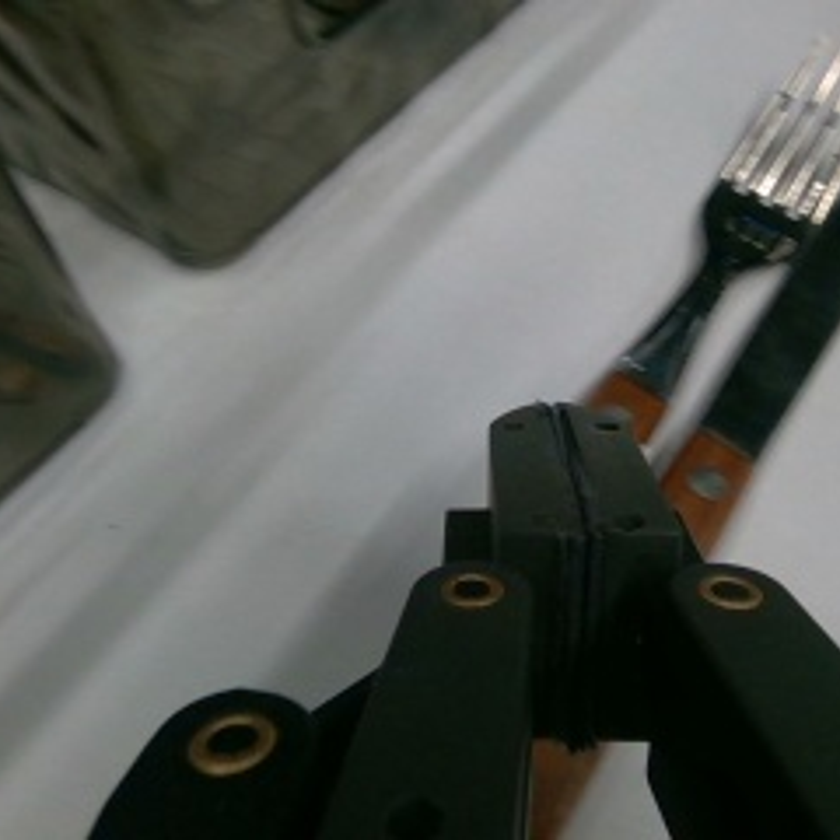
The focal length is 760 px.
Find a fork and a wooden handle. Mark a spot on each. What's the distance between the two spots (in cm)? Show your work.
Fork: at (789, 166), depth ≈ 18.0 cm
Wooden handle: at (705, 481), depth ≈ 12.6 cm
Difference in the image plane ≈ 7.9 cm
Depth difference = 18.0 - 12.6 = 5.4 cm
Straight-line distance = √(difference in the image plane² + depth difference²) = √(7.9² + 5.4²) = 9.6 cm
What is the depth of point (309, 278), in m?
0.155
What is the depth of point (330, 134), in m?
0.161
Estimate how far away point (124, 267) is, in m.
0.153
